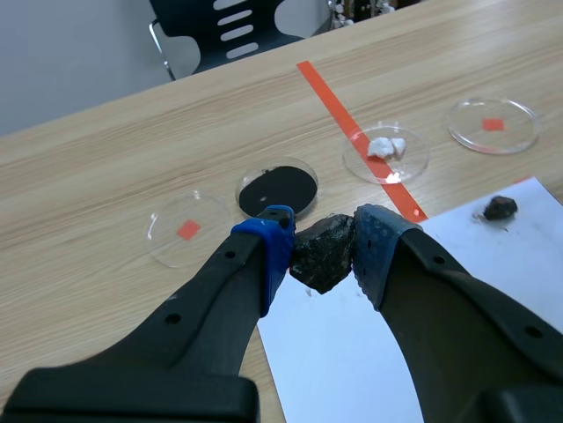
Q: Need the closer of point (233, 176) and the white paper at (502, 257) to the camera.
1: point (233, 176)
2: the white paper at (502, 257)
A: 2: the white paper at (502, 257)
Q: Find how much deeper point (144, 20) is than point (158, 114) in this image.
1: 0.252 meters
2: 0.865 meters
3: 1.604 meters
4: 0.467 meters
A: 4: 0.467 meters
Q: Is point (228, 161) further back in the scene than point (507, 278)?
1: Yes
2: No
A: 1: Yes
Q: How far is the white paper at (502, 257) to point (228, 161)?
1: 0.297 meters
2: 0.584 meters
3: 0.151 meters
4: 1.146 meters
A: 1: 0.297 meters
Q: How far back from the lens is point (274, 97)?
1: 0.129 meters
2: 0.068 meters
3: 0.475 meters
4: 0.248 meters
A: 3: 0.475 meters
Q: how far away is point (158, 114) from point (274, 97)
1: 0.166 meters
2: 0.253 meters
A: 1: 0.166 meters
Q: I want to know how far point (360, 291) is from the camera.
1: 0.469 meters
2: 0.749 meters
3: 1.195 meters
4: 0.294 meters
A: 4: 0.294 meters
